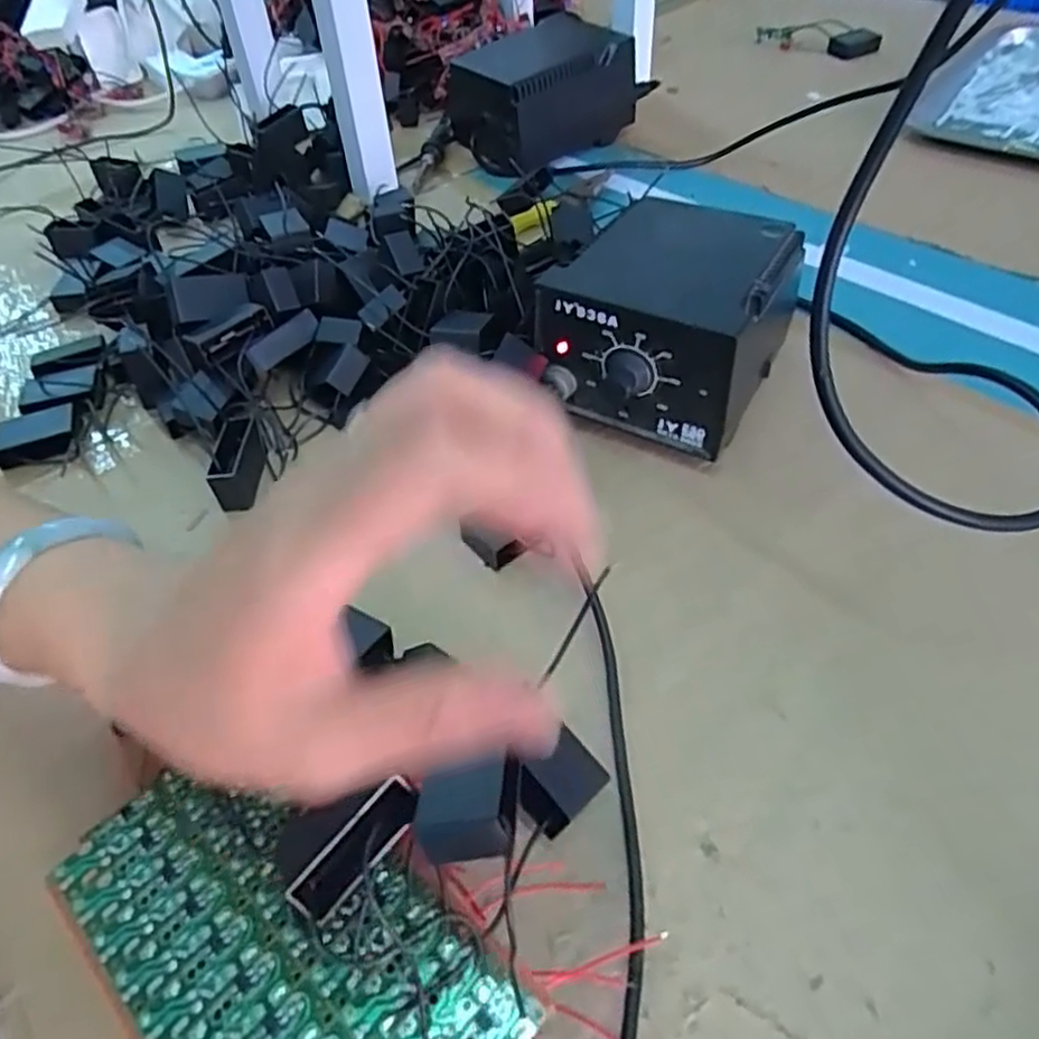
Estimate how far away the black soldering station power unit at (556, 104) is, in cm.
73.4
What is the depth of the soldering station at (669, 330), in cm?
44.6
